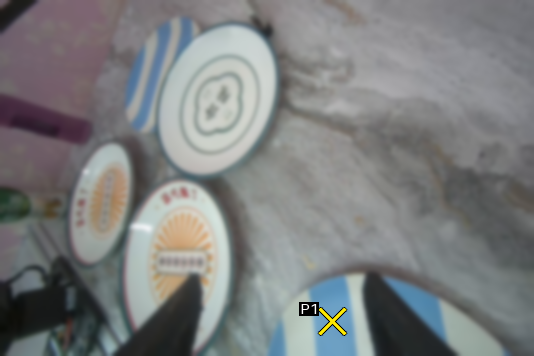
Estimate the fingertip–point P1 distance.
13.3 cm
